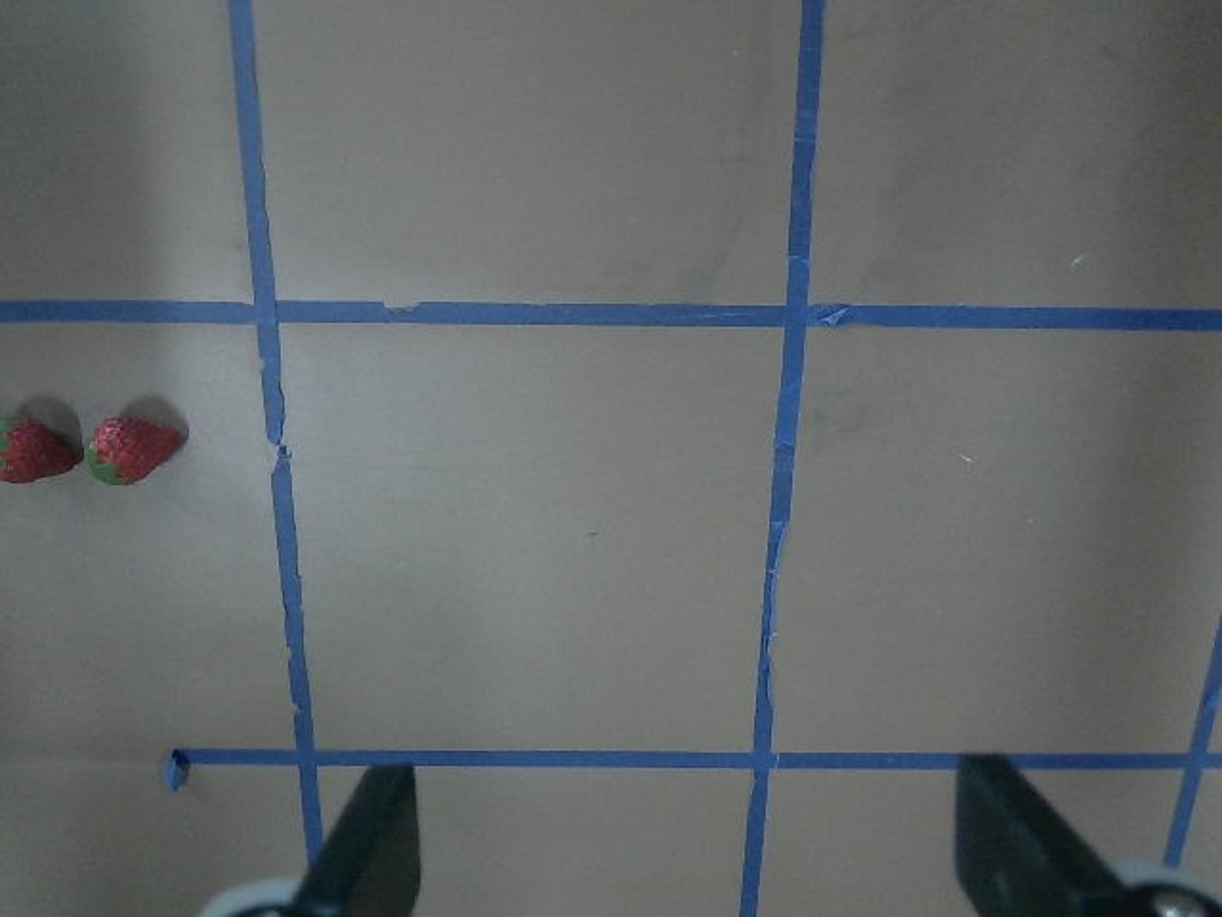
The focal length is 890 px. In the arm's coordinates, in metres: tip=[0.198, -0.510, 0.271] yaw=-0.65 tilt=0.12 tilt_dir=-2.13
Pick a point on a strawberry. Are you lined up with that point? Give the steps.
Strawberry: at (128, 447)
Going straight down, the gripper lands at: (637, 457)
Offset right in the image ≈ -0.228 m
Offset up in the image ≈ 0.016 m
Image right, in the arm's axes = (cos(yaw), sin(yaw)) = (cos(-0.65), sin(-0.65)) = (0.796, -0.605)
Image up, in the arm's axes = (-sin(yaw), cos(yaw)) = (0.605, 0.796)
Move = offset right × image right + offset up × image up = -0.228 × (0.796, -0.605) + 0.016 × (0.605, 0.796) = (-0.172, 0.151) m
Target = tip + move = (0.198, -0.510) + (-0.172, 0.151) = (0.026, -0.359) m
Distance to move = √((-0.172)² + 0.151²) = 0.229 m
Lined up (within 0.02 m)? 0.229 ≥ 0.02, so no
